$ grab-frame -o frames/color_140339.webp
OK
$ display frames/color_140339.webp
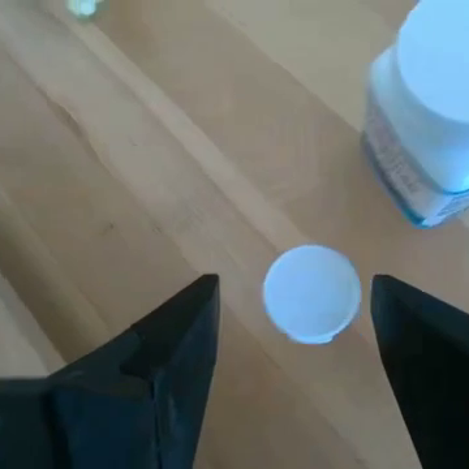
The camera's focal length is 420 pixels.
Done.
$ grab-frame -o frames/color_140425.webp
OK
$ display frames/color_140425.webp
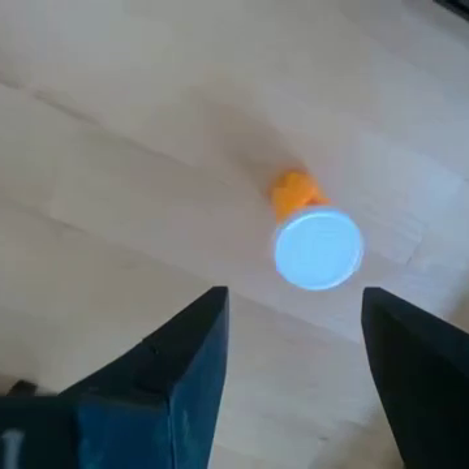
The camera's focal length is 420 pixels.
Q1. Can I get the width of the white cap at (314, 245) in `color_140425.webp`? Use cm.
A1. ~2.8 centimeters

